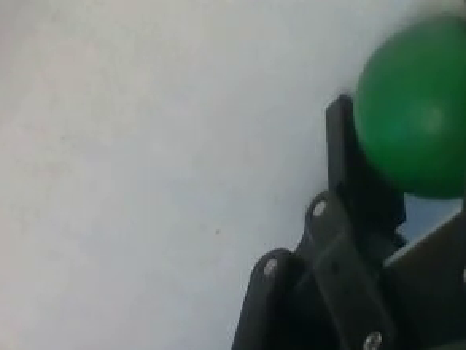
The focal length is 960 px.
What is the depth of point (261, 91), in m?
0.274
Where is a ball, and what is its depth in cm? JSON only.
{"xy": [427, 107], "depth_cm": 23.4}
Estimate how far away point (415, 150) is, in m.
0.240
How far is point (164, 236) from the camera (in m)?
0.317
